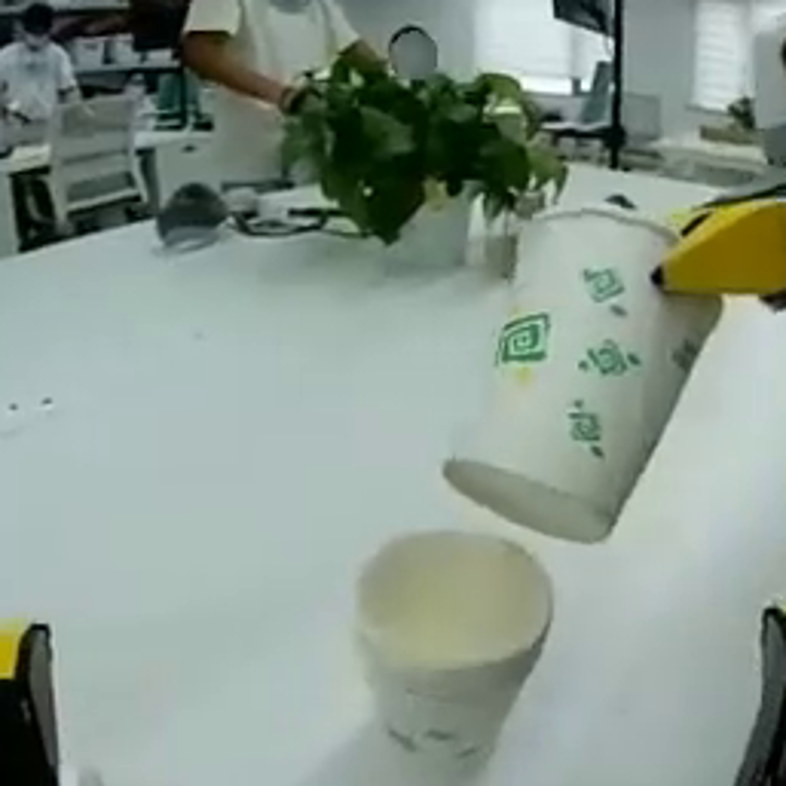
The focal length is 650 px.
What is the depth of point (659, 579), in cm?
35.5
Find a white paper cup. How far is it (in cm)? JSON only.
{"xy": [457, 607], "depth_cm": 21.8}
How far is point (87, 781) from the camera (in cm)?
15.8
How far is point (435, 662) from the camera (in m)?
0.193
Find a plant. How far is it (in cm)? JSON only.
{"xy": [389, 142], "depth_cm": 79.6}
